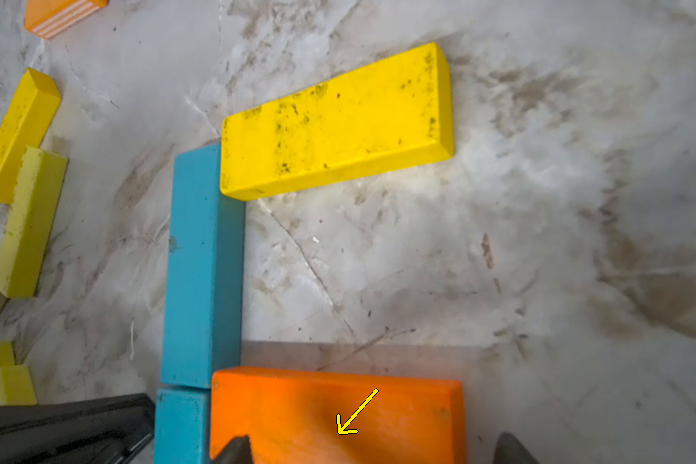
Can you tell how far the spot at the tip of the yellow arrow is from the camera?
About 105mm
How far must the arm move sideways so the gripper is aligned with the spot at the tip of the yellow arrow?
11mm to the left
